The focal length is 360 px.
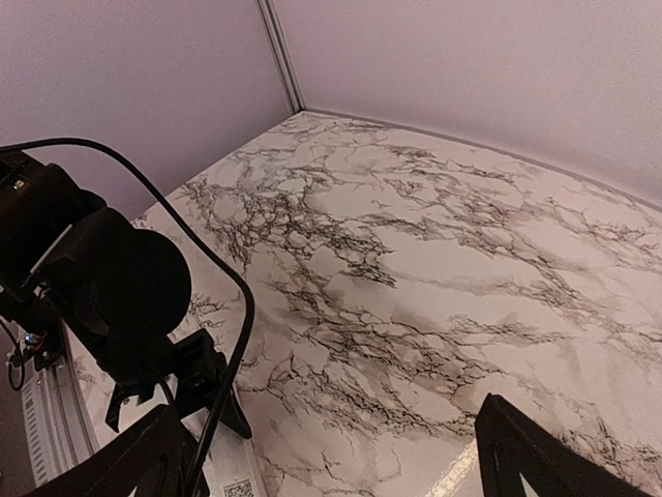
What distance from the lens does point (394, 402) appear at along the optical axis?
293 mm

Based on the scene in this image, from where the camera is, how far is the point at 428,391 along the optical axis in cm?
29.2

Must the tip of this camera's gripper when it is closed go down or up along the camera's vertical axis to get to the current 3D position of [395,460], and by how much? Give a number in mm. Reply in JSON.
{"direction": "down", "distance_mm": 125}

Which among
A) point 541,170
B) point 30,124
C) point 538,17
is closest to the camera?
point 538,17

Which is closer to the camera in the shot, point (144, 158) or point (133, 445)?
point (133, 445)

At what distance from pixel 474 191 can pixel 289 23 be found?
0.62 m

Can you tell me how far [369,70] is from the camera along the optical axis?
2.232 ft

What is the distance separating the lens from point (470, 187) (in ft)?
1.58

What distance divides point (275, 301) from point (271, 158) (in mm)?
375

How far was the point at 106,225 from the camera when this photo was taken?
0.15m

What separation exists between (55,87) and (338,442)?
0.77 meters

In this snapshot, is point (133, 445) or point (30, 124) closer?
point (133, 445)

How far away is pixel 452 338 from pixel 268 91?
2.584 feet

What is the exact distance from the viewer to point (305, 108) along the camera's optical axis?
0.93m

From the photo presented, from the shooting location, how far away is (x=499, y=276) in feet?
1.18

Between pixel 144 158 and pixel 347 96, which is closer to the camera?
pixel 144 158

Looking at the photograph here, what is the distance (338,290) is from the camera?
1.335ft

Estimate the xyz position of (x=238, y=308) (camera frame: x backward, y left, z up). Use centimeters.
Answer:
(-42.7, 10.4, -7.6)

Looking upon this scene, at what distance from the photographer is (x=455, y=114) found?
1.946 ft

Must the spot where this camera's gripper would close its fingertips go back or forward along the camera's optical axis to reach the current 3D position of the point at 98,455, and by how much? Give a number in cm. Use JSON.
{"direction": "back", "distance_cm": 3.4}

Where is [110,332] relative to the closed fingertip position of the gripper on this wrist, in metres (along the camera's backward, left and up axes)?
(-0.060, 0.109, 0.008)

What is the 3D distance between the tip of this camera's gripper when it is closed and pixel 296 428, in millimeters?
235

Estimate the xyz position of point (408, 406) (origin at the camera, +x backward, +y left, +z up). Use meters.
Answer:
(-0.287, -0.075, -0.141)

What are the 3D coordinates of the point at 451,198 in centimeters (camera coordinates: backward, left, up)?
(-47.7, -18.1, 6.7)

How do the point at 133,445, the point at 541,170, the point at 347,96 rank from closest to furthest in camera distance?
the point at 133,445 < the point at 541,170 < the point at 347,96

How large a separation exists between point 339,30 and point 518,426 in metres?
0.78

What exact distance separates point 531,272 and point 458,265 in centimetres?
8.5
